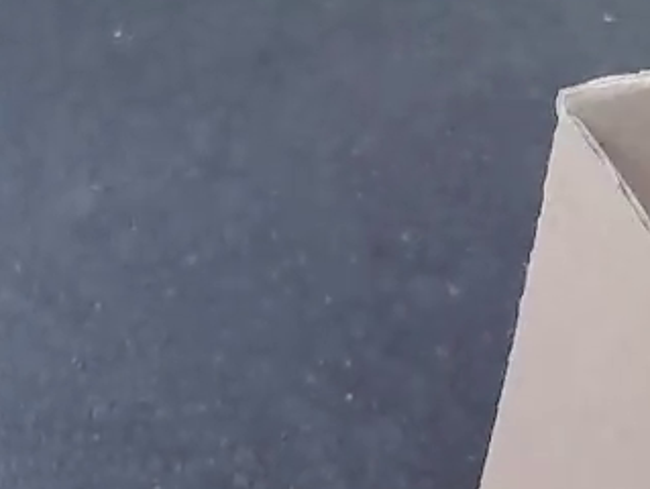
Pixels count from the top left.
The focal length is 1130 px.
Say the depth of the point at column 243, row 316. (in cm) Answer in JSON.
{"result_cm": 33.8}
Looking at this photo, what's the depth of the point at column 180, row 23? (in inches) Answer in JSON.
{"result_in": 15.6}
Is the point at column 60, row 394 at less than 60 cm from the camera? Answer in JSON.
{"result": true}
